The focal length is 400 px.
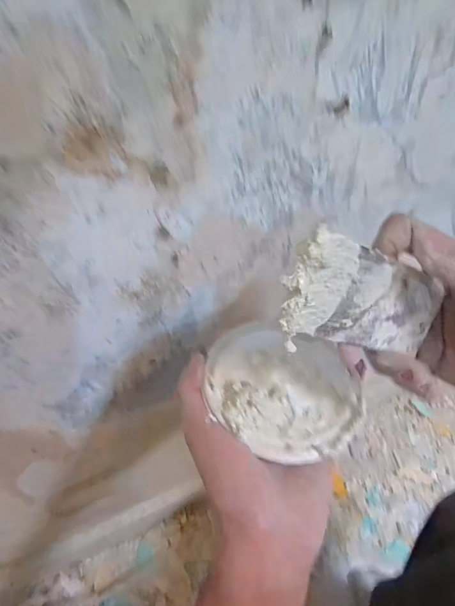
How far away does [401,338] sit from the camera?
229 millimetres

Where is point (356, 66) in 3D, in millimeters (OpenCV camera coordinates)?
(70, -130, 220)

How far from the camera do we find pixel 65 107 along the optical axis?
168mm

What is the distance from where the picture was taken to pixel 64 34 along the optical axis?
0.149m

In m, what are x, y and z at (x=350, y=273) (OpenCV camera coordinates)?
(0.059, -0.014, 0.193)

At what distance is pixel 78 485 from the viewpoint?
477 mm

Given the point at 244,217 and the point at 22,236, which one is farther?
the point at 244,217

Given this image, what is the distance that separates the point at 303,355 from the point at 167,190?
0.158 m

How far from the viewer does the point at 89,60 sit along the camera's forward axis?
6.26 inches

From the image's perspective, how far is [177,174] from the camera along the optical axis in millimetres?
217

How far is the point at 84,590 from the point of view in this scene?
0.655 meters

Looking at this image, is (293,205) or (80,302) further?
(293,205)

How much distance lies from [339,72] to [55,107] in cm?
14.7

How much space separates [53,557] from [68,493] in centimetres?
23.0

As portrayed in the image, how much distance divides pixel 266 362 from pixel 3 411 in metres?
0.203

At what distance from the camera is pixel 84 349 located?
29.7 centimetres

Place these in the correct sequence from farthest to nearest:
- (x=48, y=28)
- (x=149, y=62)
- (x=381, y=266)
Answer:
(x=381, y=266) → (x=149, y=62) → (x=48, y=28)

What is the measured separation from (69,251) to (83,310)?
0.175ft

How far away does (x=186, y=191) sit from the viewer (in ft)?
0.748

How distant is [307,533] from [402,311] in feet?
0.443

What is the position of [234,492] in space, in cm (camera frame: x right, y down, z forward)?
(0.4, 10.4, 22.0)

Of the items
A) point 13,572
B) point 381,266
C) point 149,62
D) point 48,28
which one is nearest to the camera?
point 48,28

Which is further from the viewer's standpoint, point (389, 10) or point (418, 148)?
point (418, 148)
